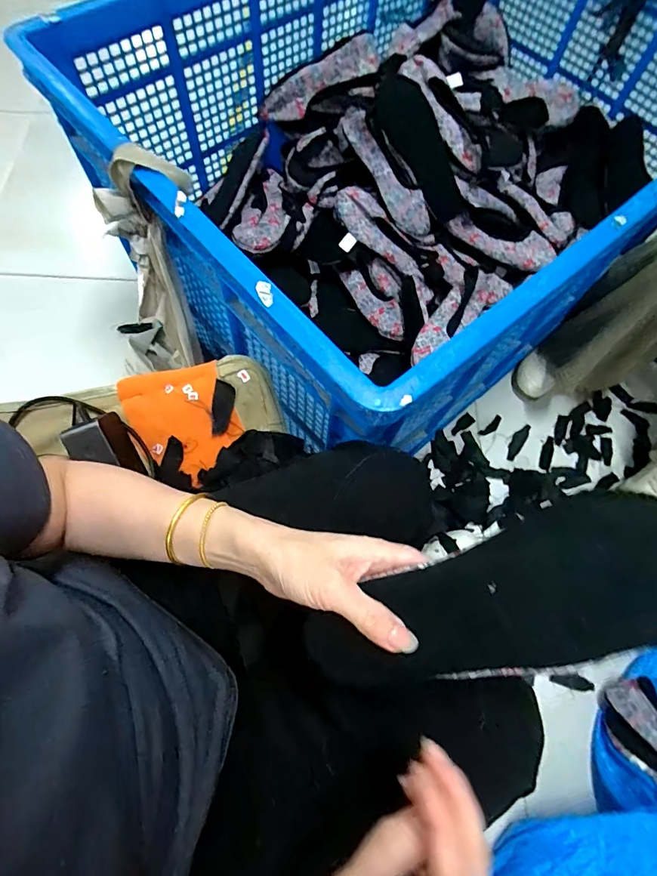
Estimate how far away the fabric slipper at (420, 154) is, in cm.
76.5
